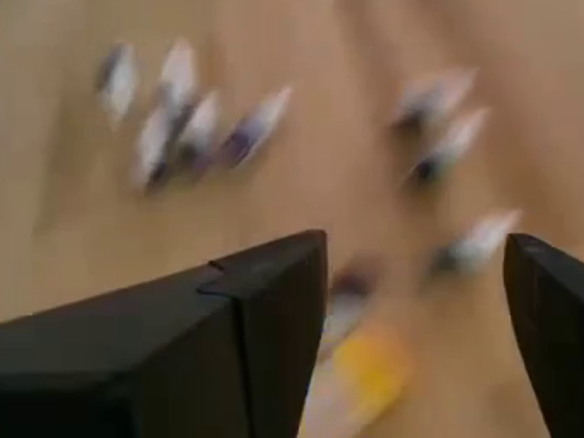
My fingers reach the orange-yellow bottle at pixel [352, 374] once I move 1.9 cm left, 12.4 cm down and 10.5 cm forward.
